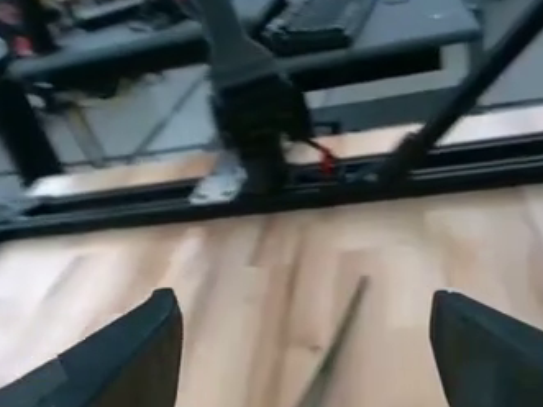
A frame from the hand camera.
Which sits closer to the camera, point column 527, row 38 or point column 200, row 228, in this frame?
point column 527, row 38
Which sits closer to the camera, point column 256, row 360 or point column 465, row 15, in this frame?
point column 256, row 360
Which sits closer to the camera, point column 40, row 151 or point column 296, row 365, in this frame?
point column 296, row 365
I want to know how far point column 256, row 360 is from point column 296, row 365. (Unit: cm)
3.3
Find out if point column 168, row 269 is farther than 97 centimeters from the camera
no
